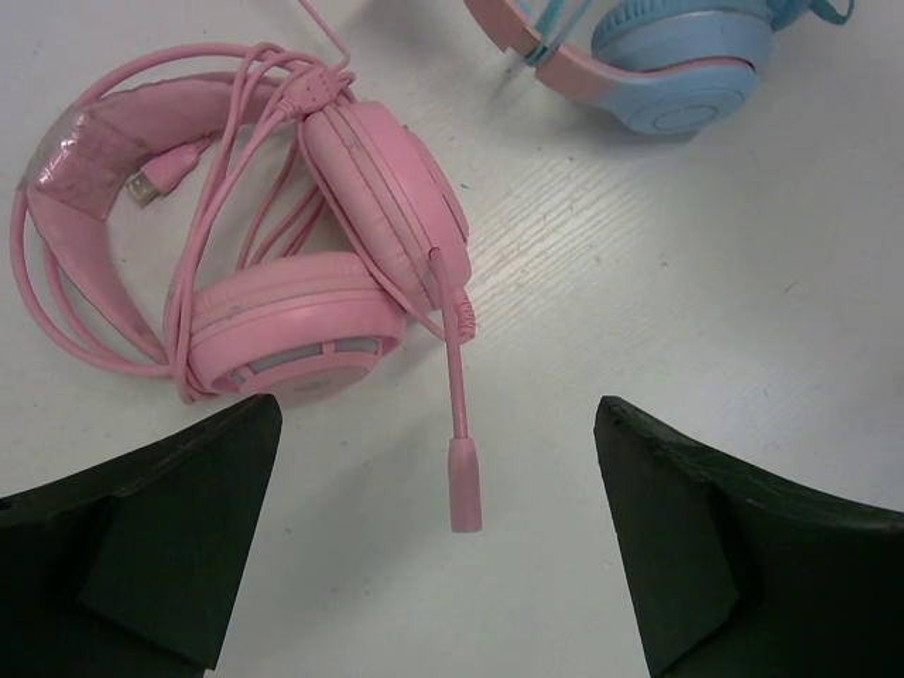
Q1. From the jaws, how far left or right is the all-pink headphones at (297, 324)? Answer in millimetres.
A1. 57 mm left.

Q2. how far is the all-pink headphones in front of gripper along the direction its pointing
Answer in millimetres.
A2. Around 64 mm.

